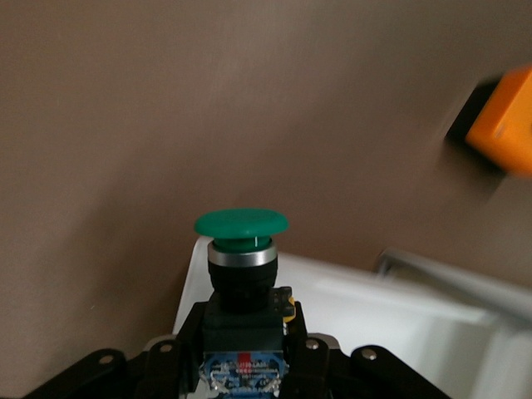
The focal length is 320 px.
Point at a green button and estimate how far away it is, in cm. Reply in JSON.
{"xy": [243, 229], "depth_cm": 12.8}
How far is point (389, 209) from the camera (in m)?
0.343
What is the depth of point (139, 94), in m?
0.291
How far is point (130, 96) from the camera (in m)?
0.290
